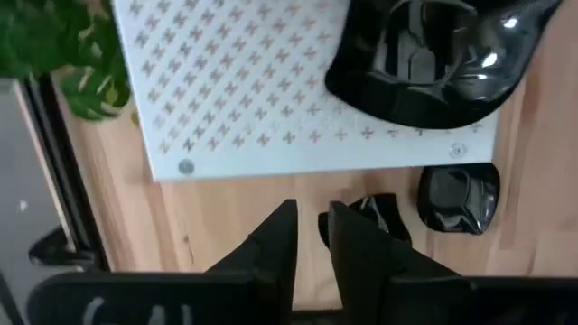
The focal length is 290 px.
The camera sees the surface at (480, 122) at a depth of 0.17 m.
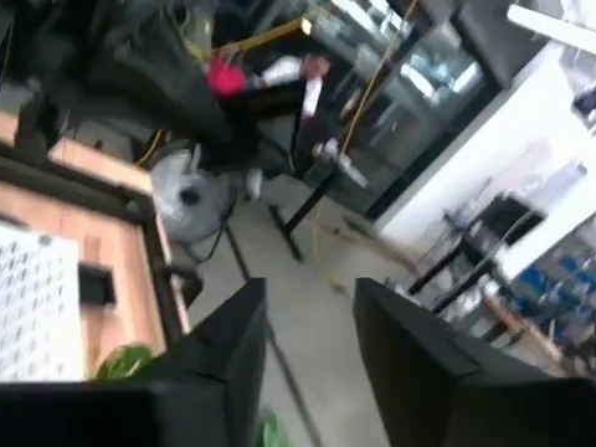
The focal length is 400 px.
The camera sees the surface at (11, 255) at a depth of 0.27 m.
